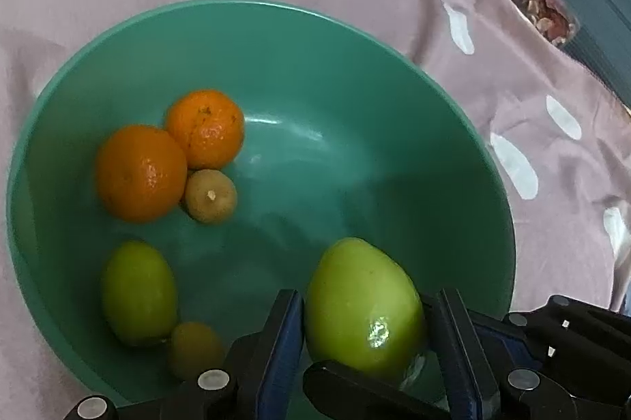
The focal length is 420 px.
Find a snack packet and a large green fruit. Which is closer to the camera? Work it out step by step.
Snack packet: pixel (539, 6), depth ≈ 50.6 cm
Large green fruit: pixel (365, 306), depth ≈ 10.8 cm
Comparison: 10.8 < 50.6
Closer to the camera: large green fruit
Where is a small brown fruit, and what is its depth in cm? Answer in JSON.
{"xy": [211, 197], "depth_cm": 18.9}
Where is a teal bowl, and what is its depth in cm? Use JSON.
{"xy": [266, 6], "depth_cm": 19.5}
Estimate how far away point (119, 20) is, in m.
0.24
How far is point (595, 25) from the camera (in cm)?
52.3
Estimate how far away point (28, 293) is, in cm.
8.7
